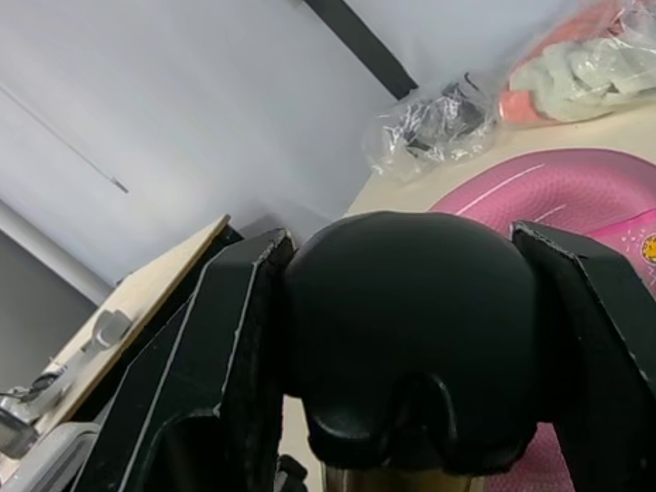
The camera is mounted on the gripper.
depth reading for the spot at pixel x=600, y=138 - 474 millimetres
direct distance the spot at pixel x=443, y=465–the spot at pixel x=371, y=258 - 28 millimetres
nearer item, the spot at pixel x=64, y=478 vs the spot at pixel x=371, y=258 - The spot at pixel x=371, y=258
